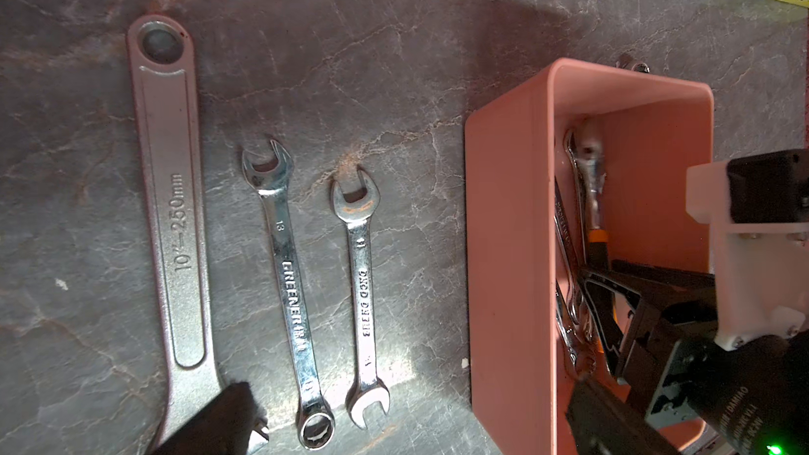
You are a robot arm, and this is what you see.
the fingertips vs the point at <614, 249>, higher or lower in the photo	Lower
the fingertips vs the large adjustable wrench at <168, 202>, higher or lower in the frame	Lower
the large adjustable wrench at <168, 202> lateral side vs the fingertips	Left
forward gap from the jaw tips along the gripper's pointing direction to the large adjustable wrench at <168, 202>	3.2 inches
